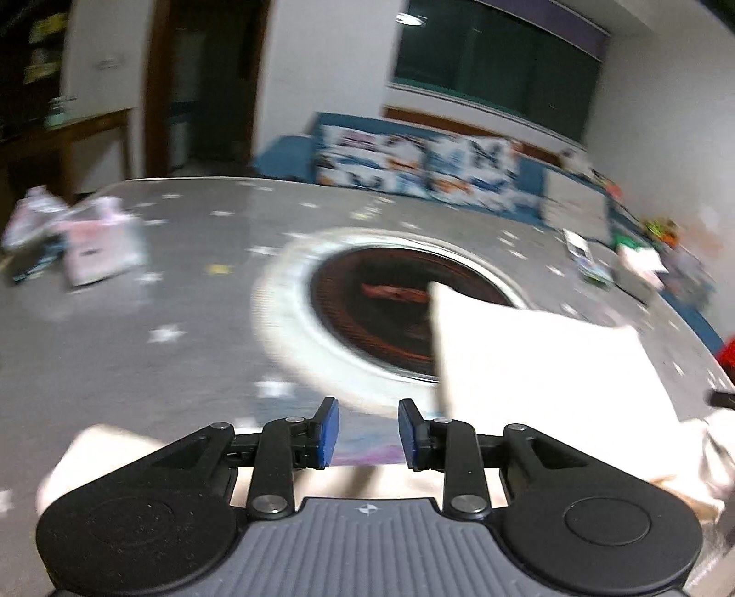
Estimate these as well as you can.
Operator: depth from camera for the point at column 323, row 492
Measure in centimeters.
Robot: Roughly 17 cm from the viewpoint.
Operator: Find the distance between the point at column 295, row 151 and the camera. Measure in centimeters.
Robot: Somewhere near 143 cm.
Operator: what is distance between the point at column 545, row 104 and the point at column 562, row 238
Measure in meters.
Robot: That's roughly 2.84 m.
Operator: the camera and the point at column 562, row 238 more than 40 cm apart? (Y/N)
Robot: Y
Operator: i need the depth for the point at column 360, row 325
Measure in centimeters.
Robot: Somewhere near 31 cm.
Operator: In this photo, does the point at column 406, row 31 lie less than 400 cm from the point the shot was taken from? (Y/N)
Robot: Y
